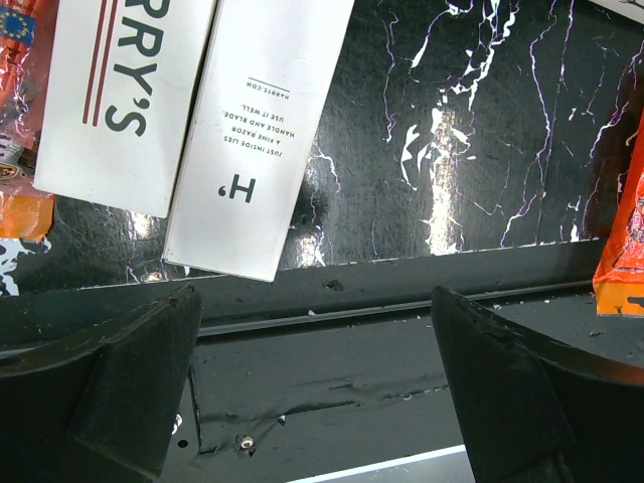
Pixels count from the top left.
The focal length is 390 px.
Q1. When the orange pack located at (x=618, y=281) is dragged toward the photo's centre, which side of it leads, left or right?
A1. left

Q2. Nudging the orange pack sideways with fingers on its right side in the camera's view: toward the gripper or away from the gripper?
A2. toward the gripper

